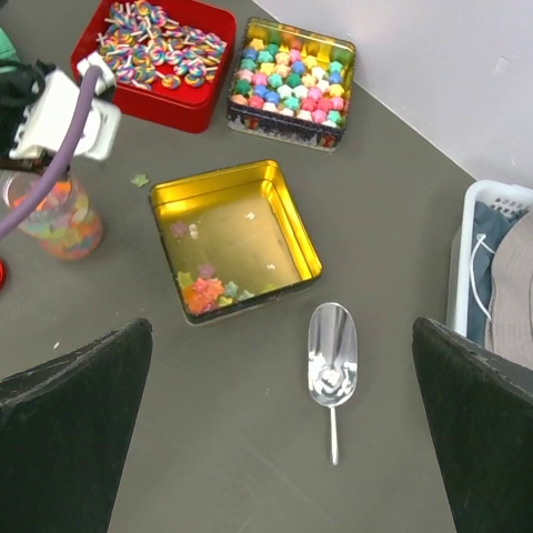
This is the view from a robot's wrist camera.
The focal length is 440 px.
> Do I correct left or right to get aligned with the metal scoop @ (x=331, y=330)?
right
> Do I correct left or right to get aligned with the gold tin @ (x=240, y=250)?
left
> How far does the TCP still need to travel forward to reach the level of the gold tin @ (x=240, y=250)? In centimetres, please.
30.3 cm ahead.
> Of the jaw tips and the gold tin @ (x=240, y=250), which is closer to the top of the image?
The gold tin @ (x=240, y=250) is nearer the top of the image than the jaw tips.
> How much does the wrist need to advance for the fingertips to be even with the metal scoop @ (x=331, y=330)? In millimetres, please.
Approx. 188 mm.
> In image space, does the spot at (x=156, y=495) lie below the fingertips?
Yes.
